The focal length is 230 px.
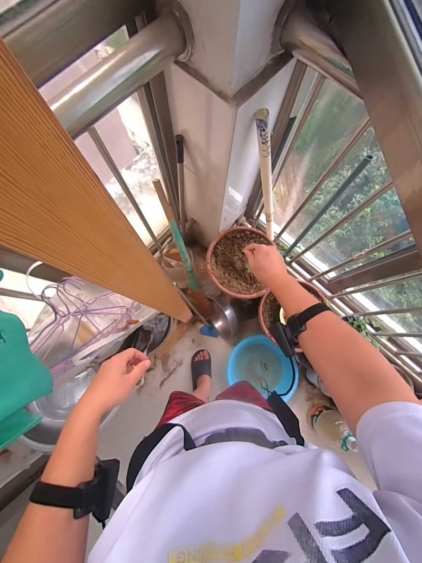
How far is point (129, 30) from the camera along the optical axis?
0.44 m

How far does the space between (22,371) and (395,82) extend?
2.269 feet

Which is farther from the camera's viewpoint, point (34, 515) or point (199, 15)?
point (199, 15)

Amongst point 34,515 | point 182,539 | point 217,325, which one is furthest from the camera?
point 217,325

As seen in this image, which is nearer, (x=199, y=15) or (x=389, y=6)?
(x=389, y=6)

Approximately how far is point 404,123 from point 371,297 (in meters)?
1.12

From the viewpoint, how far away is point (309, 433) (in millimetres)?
1214

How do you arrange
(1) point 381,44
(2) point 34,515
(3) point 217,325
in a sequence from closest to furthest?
(2) point 34,515 → (1) point 381,44 → (3) point 217,325

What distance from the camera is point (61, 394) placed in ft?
2.48

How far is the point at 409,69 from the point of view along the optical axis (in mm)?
287

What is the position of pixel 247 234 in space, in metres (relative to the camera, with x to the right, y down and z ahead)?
(0.174, -0.226, 1.100)

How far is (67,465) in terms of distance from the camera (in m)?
0.31

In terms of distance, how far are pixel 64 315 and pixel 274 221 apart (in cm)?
105.8

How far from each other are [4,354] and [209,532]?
37.5 centimetres

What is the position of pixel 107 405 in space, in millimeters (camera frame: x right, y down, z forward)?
(-169, 202, 373)

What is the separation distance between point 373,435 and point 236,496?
16.4cm

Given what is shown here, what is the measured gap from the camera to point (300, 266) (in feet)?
3.89

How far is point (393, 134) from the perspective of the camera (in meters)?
0.32

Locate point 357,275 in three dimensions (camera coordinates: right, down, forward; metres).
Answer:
(0.702, -0.027, 1.098)

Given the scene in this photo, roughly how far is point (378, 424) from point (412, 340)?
1360 millimetres

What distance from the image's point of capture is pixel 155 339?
2.715 ft

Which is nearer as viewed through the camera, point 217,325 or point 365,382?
point 365,382

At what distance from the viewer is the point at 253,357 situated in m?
1.31
